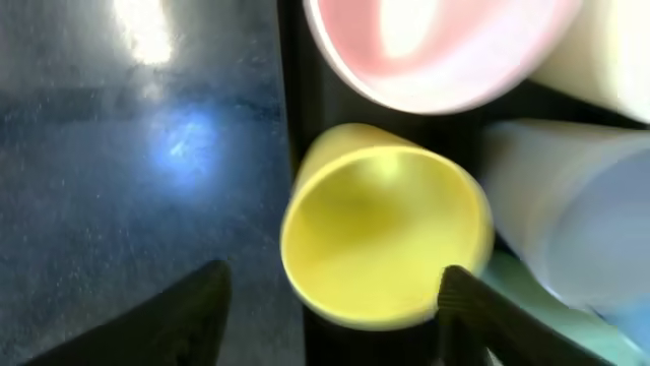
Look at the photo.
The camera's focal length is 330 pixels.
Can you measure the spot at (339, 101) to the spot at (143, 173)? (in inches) roughly 4.8 inches
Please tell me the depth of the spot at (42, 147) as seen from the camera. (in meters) roughly 0.180 meters
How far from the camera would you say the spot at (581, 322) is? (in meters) roughly 0.173 meters
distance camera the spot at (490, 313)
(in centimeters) roughly 6.8 centimeters
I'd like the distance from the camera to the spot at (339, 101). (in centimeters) roughly 19.1 centimeters
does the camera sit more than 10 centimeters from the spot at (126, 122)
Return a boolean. true
